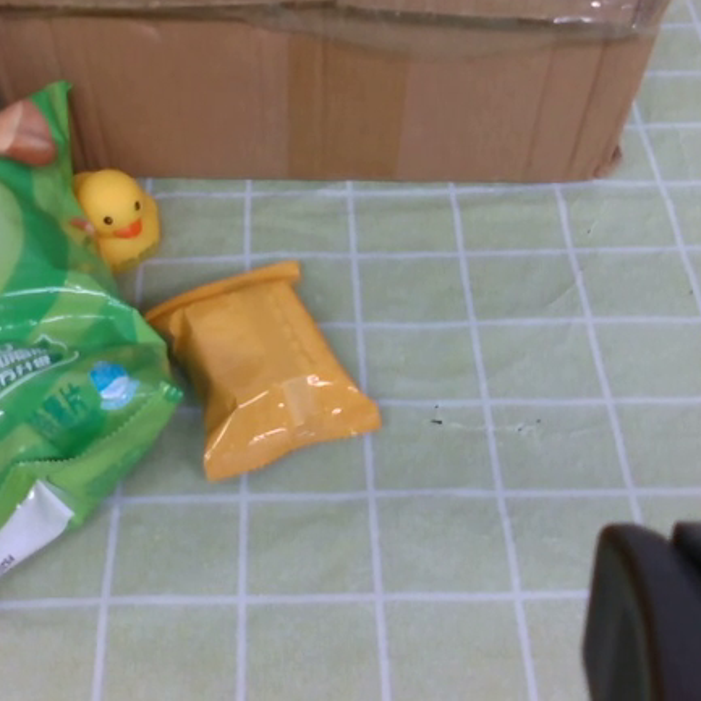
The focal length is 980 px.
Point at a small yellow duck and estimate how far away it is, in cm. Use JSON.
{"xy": [122, 214], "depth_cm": 41.4}
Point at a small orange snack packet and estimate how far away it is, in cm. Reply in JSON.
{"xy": [276, 392], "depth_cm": 36.9}
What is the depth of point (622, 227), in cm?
44.8
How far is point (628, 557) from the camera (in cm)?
10.5
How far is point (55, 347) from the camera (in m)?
0.34
